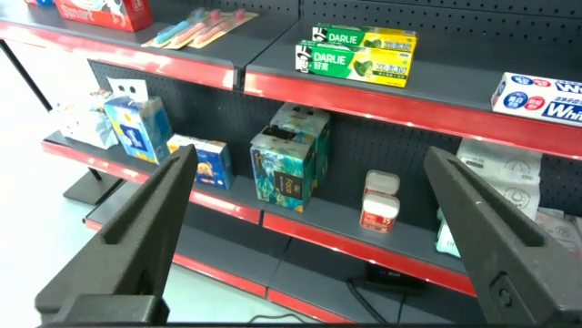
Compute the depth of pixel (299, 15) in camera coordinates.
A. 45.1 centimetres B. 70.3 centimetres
B
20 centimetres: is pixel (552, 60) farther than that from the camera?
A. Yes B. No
A
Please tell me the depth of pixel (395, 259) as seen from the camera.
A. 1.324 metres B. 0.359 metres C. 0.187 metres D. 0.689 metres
D
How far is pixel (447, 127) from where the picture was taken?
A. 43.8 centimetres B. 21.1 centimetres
A
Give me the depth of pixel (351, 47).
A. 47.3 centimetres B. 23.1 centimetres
A
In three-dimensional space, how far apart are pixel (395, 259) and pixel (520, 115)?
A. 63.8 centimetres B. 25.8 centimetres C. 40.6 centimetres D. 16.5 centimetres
C
